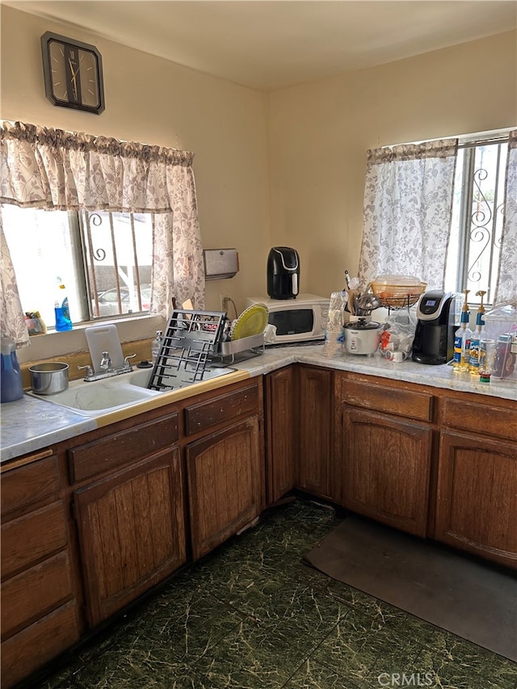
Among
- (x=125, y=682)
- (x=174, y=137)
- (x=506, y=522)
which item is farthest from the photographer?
(x=174, y=137)

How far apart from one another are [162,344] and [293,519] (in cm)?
115

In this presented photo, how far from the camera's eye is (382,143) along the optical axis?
106 inches

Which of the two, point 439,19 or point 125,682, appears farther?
point 439,19

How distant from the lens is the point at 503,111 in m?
2.31

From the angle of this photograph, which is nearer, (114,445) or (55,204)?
(114,445)

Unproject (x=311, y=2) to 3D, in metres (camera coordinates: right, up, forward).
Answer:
(0.21, 1.36, 1.92)

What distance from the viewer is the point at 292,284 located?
9.10 ft

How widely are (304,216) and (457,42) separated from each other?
120 centimetres

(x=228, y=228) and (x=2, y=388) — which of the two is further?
(x=228, y=228)

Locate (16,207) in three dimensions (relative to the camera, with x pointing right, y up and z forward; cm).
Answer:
(-101, 57, 202)

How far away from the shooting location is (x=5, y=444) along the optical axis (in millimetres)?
1475

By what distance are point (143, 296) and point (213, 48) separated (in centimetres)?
127

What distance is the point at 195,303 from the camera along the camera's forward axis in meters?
2.71

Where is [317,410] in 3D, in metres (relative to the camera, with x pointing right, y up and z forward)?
(0.31, -0.34, 2.52)

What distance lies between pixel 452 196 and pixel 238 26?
130 cm

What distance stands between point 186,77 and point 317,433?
2023 millimetres

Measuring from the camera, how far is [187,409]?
2.01m

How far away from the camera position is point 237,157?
2.97 meters

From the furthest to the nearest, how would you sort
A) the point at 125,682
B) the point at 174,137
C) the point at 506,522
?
the point at 174,137 > the point at 506,522 > the point at 125,682

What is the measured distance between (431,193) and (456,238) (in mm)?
278

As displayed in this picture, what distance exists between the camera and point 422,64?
2502 mm

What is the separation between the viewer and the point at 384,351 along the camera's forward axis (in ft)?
7.84
